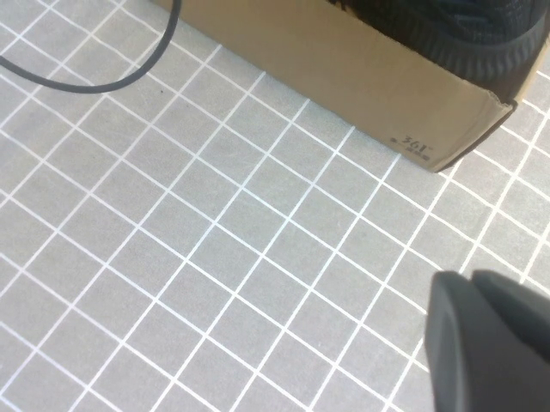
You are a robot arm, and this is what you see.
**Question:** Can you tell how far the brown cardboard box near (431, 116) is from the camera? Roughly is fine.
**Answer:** 392 millimetres

